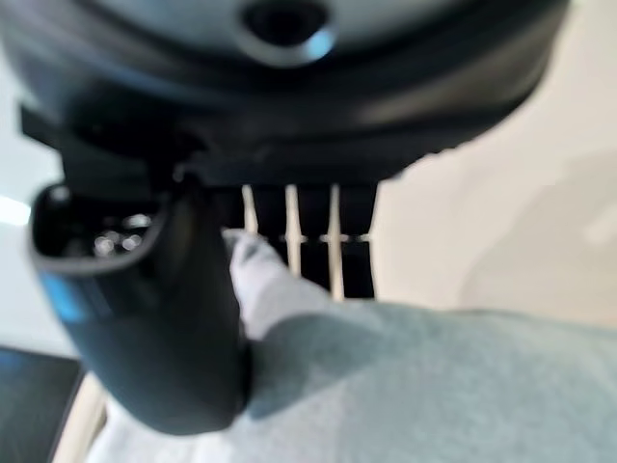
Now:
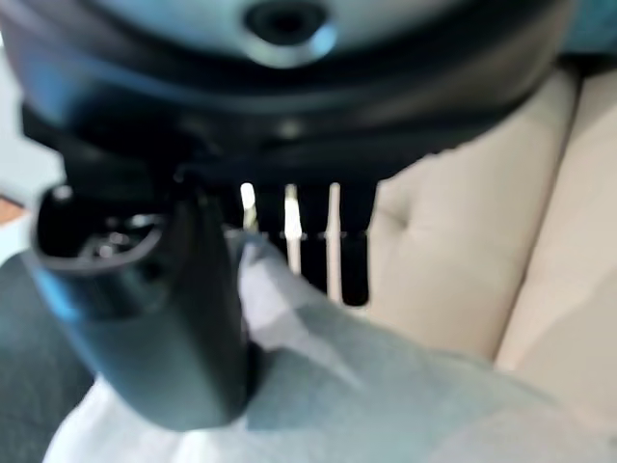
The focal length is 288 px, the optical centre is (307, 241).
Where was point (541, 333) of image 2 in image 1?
hidden
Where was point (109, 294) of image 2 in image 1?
on the gripper
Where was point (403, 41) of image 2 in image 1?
on the gripper
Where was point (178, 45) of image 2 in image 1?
on the gripper
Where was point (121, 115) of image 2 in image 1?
on the gripper
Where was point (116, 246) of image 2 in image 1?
on the gripper
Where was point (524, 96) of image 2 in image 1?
on the gripper
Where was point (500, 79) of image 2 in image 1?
on the gripper
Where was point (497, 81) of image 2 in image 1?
on the gripper
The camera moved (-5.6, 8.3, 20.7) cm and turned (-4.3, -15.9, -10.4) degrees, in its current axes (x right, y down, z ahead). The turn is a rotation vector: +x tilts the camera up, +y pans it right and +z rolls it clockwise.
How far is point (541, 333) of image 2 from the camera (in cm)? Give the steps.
Match in image 1: hidden, so can't triangulate
Depth by eye ≈ 34.1 cm
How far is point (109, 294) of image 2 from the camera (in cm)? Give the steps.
Match in image 1: it moves with the camera, so can't triangulate
Depth by eye ≈ 5.6 cm
